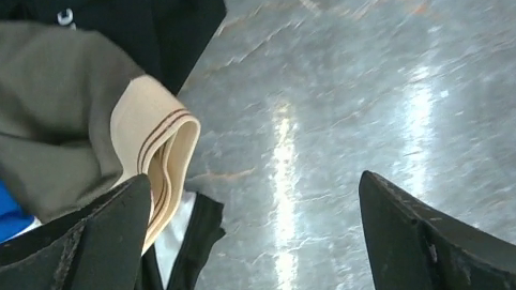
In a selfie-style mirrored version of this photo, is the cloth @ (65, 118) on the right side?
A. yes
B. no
A
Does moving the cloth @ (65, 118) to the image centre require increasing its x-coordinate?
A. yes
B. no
A
